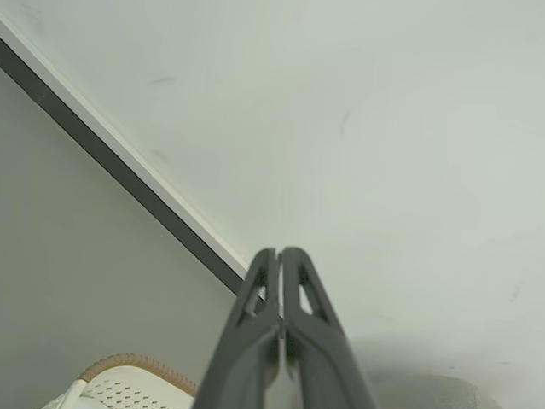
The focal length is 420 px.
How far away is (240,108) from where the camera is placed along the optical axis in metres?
0.623

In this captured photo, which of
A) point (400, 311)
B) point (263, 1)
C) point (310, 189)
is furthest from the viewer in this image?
point (400, 311)

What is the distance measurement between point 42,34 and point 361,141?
495 millimetres

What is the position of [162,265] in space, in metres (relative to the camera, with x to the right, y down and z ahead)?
(-0.190, 0.105, 0.714)

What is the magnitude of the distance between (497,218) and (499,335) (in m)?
0.269

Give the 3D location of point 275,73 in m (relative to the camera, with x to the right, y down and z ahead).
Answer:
(0.005, -0.182, 0.587)

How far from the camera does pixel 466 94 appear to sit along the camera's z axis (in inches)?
21.90

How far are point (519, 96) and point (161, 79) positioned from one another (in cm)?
49.3

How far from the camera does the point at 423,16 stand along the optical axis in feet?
1.703

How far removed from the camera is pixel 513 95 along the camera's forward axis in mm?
546

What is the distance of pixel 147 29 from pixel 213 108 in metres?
0.138

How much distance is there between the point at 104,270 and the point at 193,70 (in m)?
0.323

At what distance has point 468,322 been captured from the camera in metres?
0.761

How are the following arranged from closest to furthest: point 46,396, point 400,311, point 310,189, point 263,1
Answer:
point 46,396, point 263,1, point 310,189, point 400,311

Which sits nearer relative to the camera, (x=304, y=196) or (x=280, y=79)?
(x=280, y=79)

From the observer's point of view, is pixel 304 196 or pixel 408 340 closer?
pixel 304 196

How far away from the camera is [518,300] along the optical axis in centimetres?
71.6

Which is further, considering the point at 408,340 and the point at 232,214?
the point at 408,340

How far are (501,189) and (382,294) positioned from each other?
27.5 cm

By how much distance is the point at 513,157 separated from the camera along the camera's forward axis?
58.8cm

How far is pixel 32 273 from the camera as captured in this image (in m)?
0.528

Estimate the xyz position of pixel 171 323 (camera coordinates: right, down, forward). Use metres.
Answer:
(-0.165, 0.194, 0.667)

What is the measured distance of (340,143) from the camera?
2.046 ft
